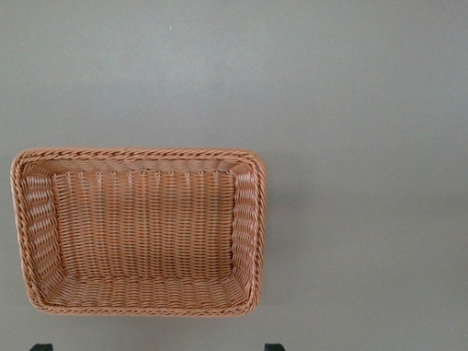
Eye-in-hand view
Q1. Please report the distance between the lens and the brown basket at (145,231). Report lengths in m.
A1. The camera is 0.554 metres from the brown basket at (145,231).

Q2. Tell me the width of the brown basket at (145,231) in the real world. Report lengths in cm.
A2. Probably around 23.7 centimetres.

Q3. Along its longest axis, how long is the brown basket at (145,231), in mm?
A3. Roughly 337 millimetres at its longest.

